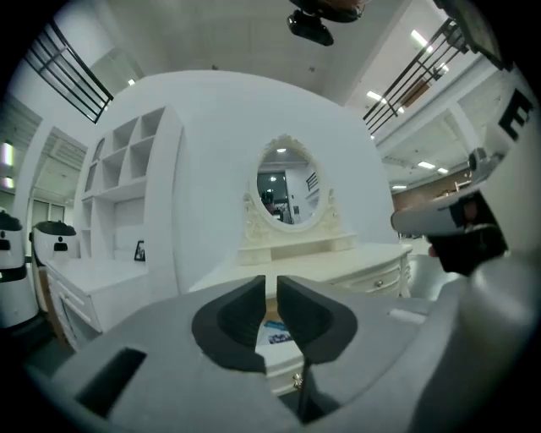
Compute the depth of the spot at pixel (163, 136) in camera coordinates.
62.6 cm
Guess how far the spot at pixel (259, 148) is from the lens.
87.2 cm
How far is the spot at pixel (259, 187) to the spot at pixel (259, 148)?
30.4 cm
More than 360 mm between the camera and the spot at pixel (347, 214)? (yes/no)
yes
